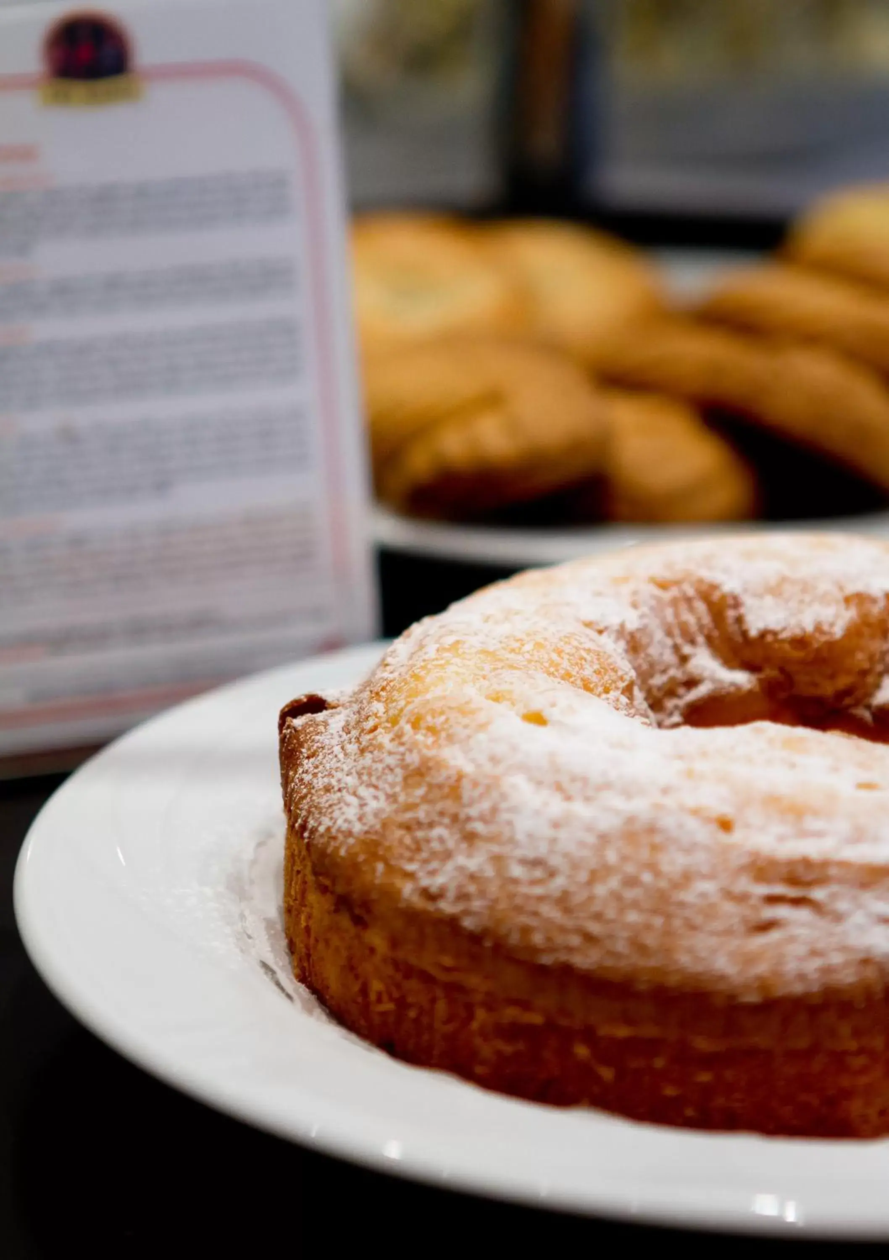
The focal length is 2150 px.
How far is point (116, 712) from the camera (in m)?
0.71
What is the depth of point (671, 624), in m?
0.60
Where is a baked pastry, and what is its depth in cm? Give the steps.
Position in the image: (478, 426)
Edge pixels: (369, 429), (602, 421)
Span in pixels = sqrt((602 - 369)**2 + (429 - 421)**2) = 233 px
True span ~ 9.5 cm
Distance = focal length * true span / span in pixels = 2150 * 9.5 / 233 = 87.7 cm
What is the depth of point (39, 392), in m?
0.67
